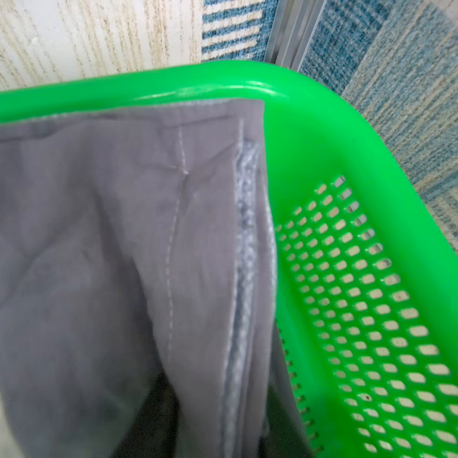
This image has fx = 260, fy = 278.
Prompt: Tool tip moves 0.04 meters along its heading. Still short of the basket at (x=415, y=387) afterwards? Write 1 for yes and 0 for no.
Response: 0

Prompt: can u tell if the basket is left or right of gripper
Reply in plain English.
Response: The side of the gripper that the basket is on is the right.

